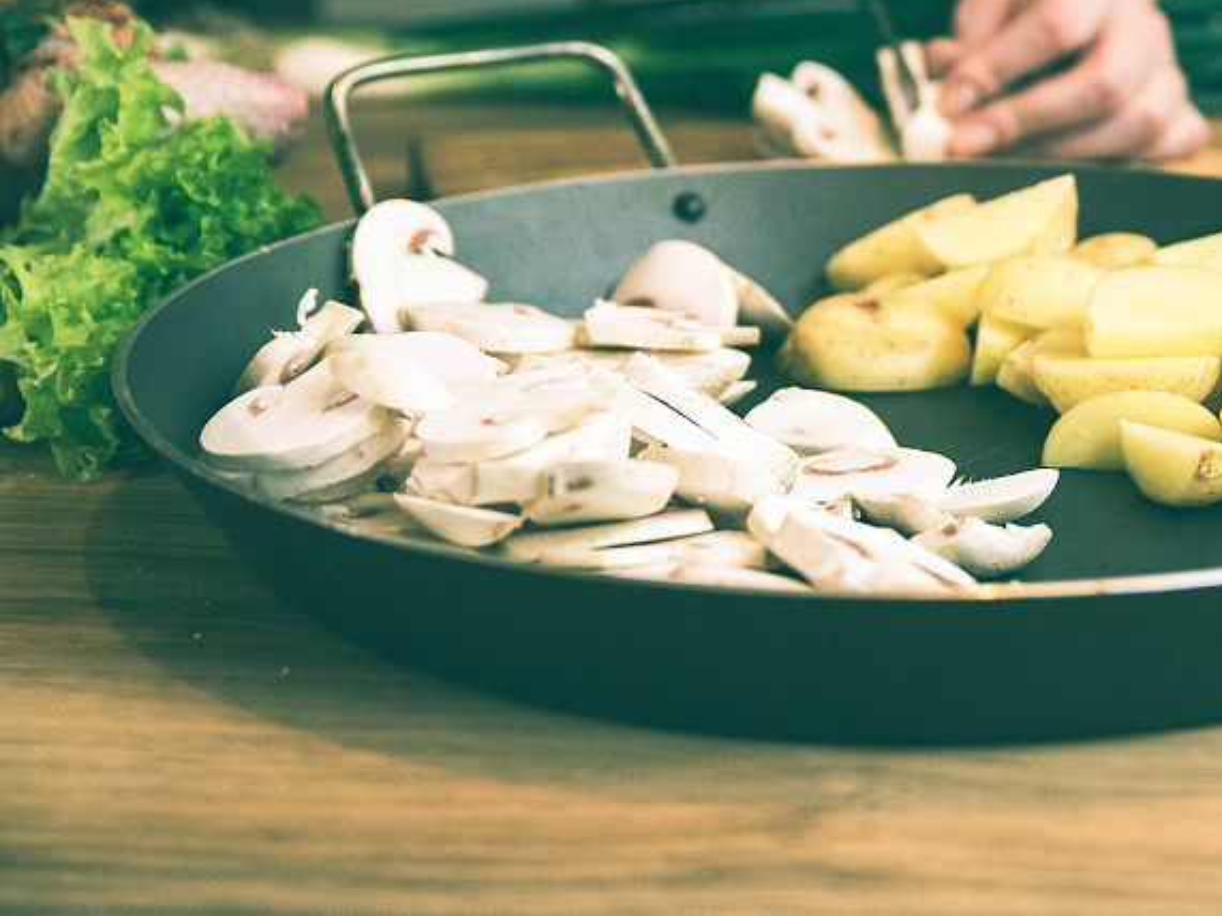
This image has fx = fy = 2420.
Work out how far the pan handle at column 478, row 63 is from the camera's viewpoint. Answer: 85.8 cm
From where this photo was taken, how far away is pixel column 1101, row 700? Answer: 62.3 cm
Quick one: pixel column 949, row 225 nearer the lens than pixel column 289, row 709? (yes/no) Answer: no
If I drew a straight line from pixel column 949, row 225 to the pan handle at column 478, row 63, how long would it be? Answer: 17.7 cm
